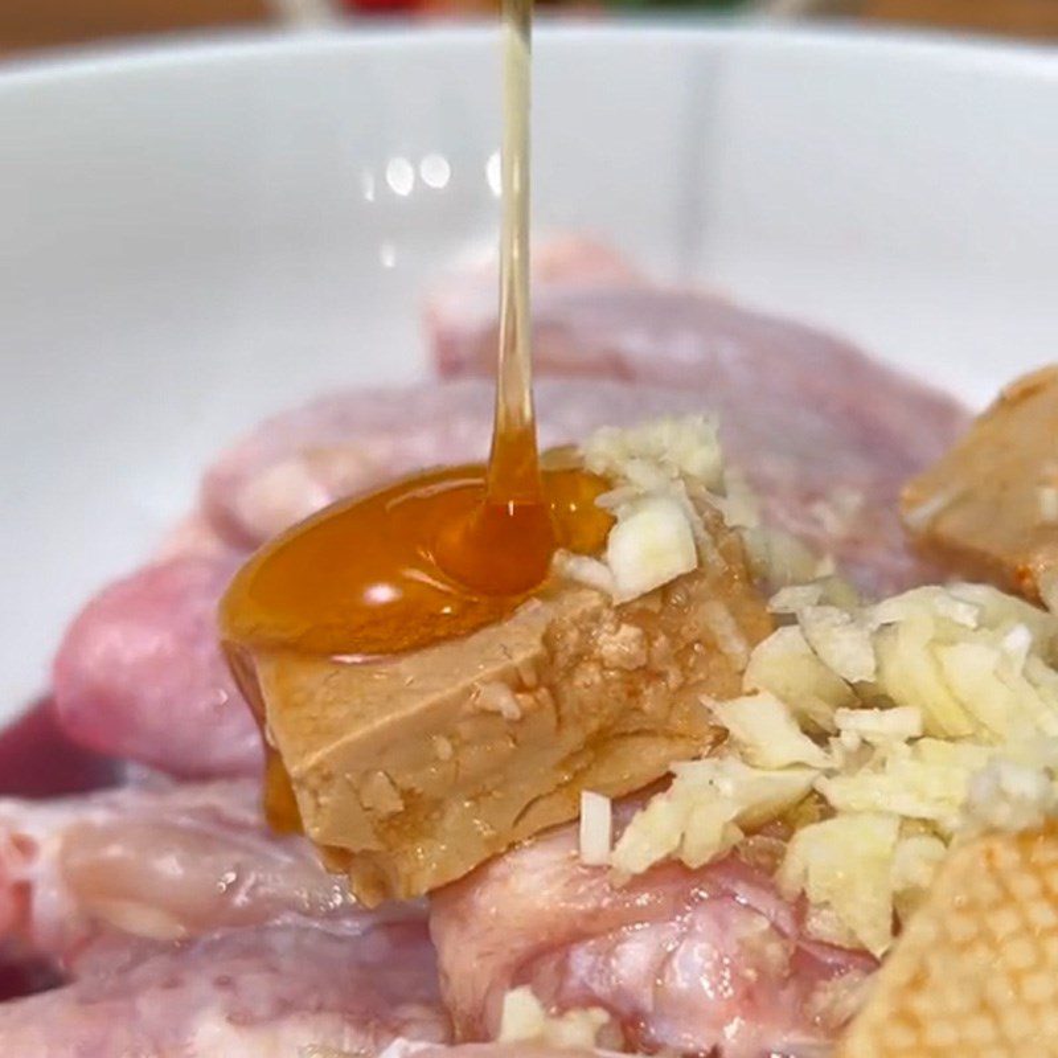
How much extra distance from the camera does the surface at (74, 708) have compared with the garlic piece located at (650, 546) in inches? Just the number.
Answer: 1.8
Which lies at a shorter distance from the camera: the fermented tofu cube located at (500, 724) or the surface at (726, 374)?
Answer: fermented tofu cube located at (500, 724)
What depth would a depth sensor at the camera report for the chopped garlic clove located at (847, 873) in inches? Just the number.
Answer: 6.3
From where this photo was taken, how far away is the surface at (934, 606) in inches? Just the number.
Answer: 6.7
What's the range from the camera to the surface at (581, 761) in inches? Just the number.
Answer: 6.5
